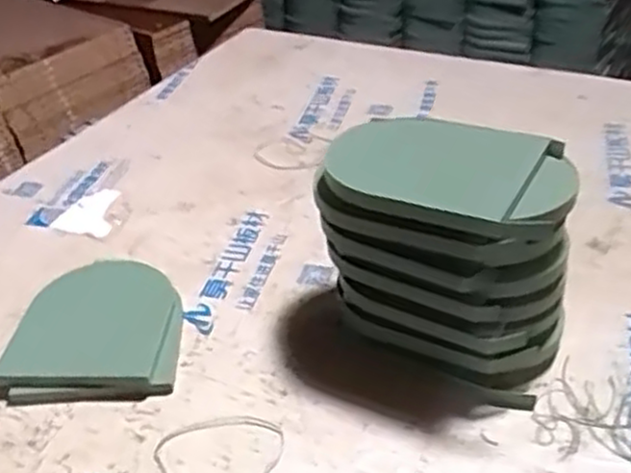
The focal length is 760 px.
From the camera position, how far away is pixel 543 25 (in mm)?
1690

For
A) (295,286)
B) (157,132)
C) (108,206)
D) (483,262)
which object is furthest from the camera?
(157,132)

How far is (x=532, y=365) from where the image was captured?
668 millimetres

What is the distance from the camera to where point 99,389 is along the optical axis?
68.9cm

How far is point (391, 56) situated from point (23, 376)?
0.782 metres

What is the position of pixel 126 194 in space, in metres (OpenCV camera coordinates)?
(-0.244, -0.054, 0.979)

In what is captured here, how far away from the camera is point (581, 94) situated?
43.18 inches

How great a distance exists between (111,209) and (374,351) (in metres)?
0.416

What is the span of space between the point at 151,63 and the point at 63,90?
194mm

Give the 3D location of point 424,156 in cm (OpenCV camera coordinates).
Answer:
(10.6, -7.8, 74.0)

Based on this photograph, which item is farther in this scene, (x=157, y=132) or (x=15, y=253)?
(x=157, y=132)

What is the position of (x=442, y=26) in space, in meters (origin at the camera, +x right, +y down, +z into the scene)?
(0.307, -0.507, 1.854)

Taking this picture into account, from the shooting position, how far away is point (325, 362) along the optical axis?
0.705 m

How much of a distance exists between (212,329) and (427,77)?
1.909 ft

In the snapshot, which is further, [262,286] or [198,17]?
[198,17]

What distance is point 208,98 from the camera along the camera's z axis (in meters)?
1.229

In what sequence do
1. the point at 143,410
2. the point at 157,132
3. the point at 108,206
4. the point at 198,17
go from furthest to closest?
the point at 198,17, the point at 157,132, the point at 108,206, the point at 143,410

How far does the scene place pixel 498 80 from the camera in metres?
1.136

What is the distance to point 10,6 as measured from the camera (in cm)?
183.2

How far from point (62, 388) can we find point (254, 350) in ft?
0.591

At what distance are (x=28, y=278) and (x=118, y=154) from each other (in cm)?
28.6

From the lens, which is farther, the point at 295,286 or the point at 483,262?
the point at 295,286

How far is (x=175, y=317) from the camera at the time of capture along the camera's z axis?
766mm
